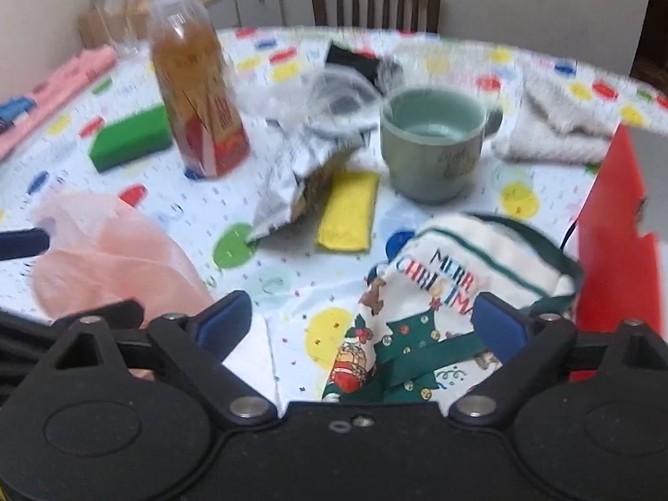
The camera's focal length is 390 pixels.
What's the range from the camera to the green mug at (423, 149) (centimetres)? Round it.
28 centimetres

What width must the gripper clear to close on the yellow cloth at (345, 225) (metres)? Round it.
0.04 metres

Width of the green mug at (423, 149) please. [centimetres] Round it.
8 centimetres

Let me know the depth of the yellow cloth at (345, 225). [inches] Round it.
12 inches

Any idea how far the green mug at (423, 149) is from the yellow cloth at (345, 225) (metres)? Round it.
0.08 metres

